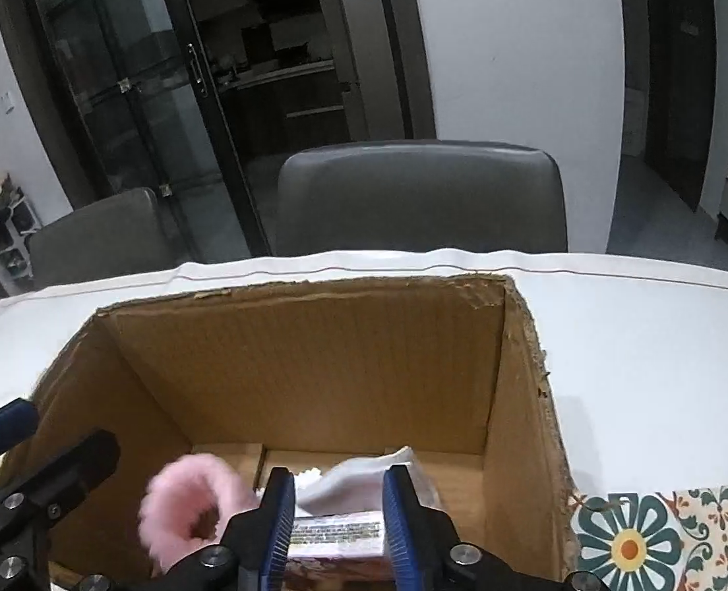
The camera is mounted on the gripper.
What's the z-distance of the white towel @ (364,478) from the camera, in mm? Format: JSON
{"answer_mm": 168}
Let me check the distance from point (432,574) to the flat labelled packet @ (338,537). (Unit: mm) Format: JSON
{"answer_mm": 116}
How much distance separates the camera from the flat labelled packet @ (338,537), in mm? Format: JSON
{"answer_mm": 164}
How far is point (589,236) away from the white towel @ (364,478), in mm? Format: JSON
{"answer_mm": 1370}
depth check: point (589,236) vs point (231,246), which is farther
Format: JSON
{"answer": "point (231,246)"}
I want to know how far point (300,26) is from the camera. (Unit: mm) Format: JSON
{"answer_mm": 2852}
Find the real distance, not the image one, between point (514,194) and point (300,26). (Unit: mm) Format: JSON
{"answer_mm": 3312}
